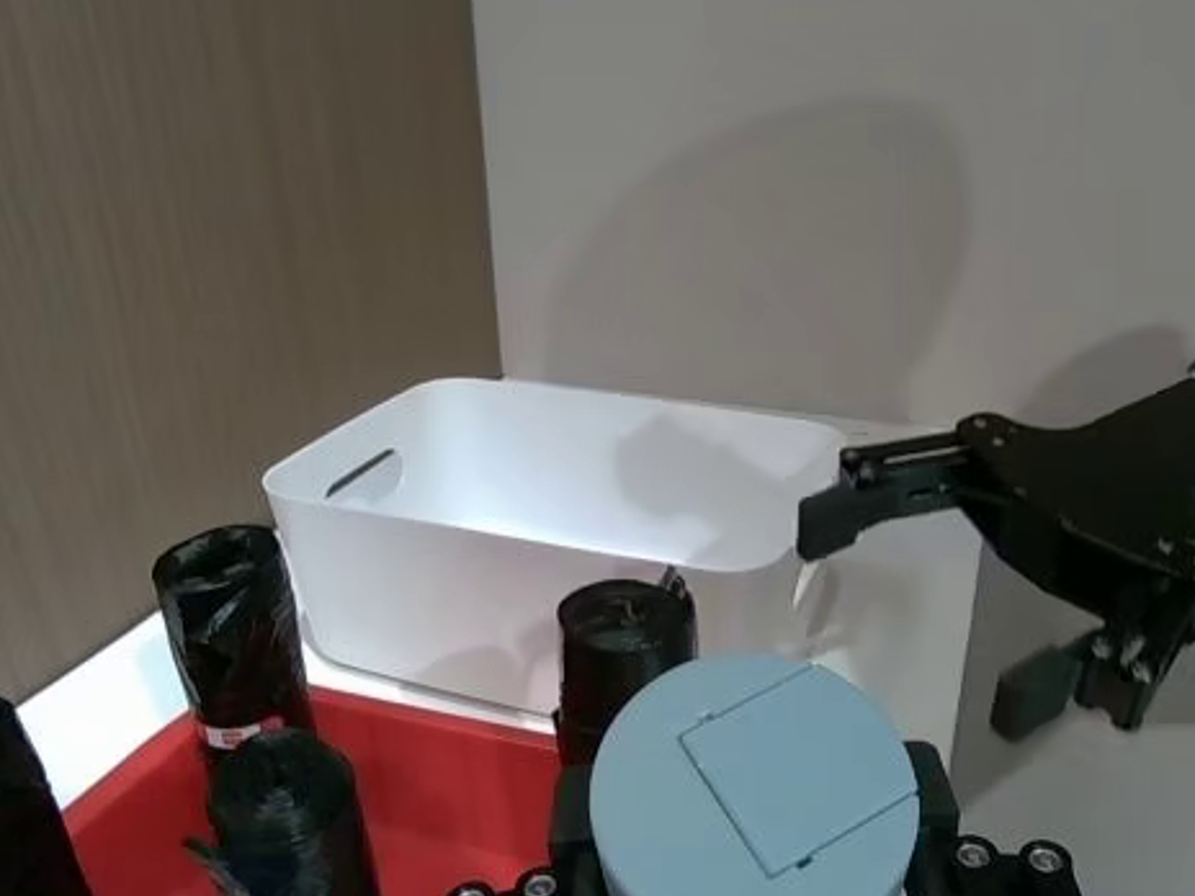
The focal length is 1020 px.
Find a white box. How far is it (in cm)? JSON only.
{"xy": [464, 503], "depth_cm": 71.8}
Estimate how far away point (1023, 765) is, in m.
1.075
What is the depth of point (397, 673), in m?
0.568
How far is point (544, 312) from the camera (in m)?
0.990
